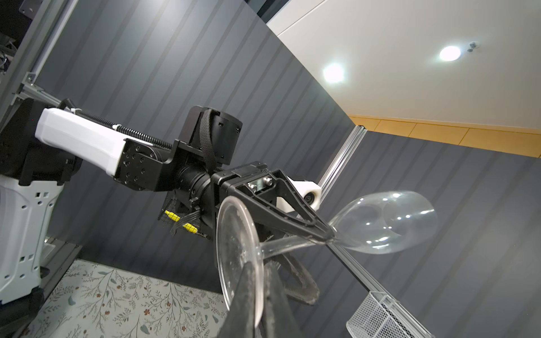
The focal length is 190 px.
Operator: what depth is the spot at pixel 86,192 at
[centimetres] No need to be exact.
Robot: It's 60 centimetres away.
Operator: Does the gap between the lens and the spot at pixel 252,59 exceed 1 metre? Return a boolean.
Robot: false
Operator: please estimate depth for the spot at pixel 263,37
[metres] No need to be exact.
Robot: 0.66 metres.
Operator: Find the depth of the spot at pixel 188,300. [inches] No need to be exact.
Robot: 28 inches, roughly.
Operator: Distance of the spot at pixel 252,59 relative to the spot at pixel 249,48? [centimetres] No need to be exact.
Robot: 3 centimetres or so.
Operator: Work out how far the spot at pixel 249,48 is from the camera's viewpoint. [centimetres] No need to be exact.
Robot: The spot at pixel 249,48 sits about 65 centimetres away.
